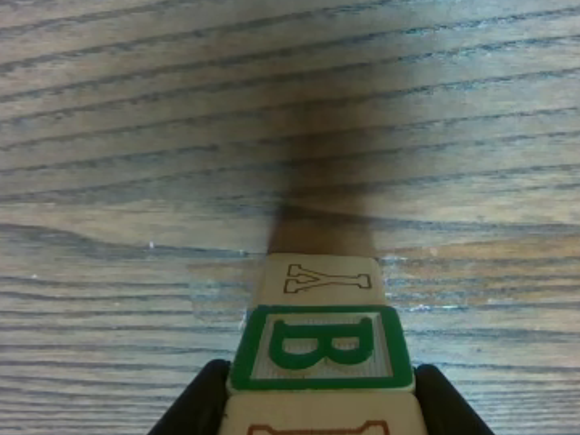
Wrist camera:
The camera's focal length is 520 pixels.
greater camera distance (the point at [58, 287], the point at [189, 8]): the point at [58, 287]
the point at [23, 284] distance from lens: 15.0 centimetres
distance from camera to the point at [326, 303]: 10.9 centimetres
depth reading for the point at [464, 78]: 12.2 centimetres
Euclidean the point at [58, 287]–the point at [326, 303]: 8.1 centimetres
